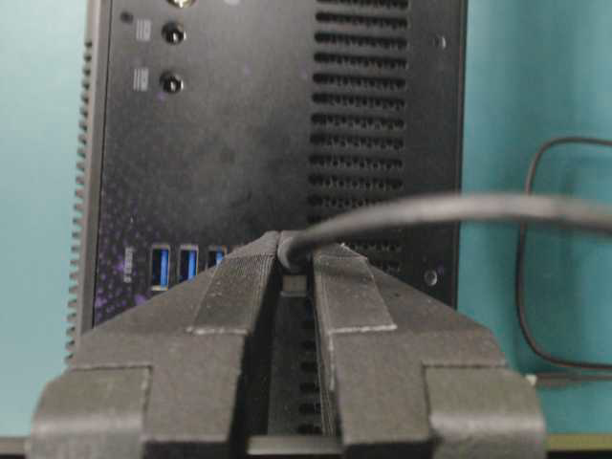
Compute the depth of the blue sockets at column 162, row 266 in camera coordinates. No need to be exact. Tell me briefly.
0.18 metres.
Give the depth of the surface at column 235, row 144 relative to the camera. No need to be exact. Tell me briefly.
Looks like 0.18 metres.
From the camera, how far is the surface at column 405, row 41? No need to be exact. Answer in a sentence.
The depth is 0.18 metres.
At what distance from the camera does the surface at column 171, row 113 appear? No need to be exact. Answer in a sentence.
It's about 0.18 metres away.
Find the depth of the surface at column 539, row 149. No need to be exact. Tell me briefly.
0.35 metres from the camera.
